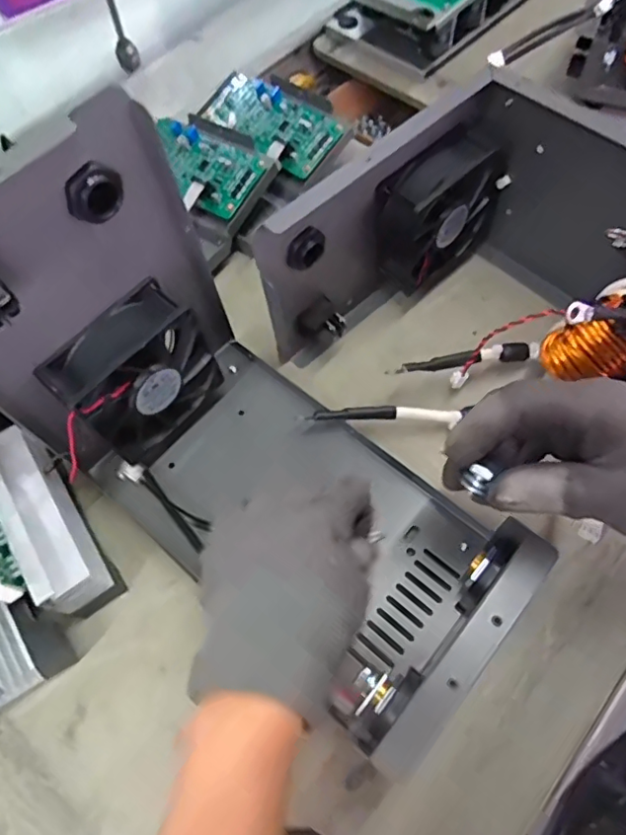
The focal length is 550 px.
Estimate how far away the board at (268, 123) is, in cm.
52.8
